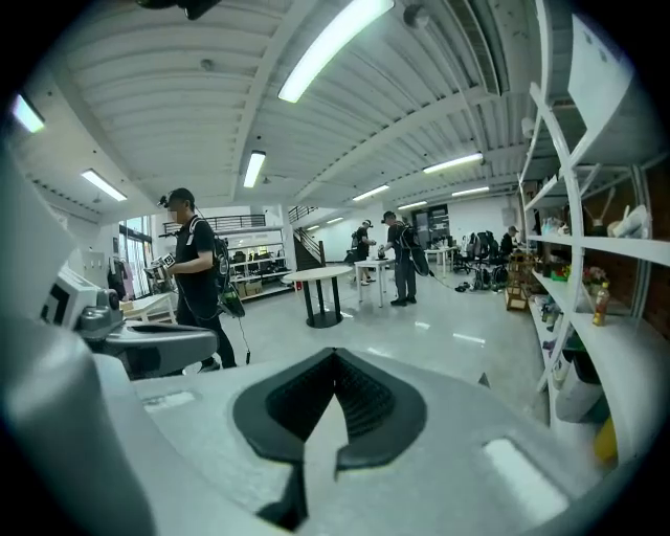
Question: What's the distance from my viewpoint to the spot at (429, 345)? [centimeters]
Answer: 137.0 centimeters

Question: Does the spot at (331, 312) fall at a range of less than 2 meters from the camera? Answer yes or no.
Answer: No

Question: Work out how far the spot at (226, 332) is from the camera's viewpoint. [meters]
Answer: 2.080 meters

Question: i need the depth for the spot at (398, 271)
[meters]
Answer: 2.385 meters

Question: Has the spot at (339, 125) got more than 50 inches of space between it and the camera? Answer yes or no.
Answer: Yes

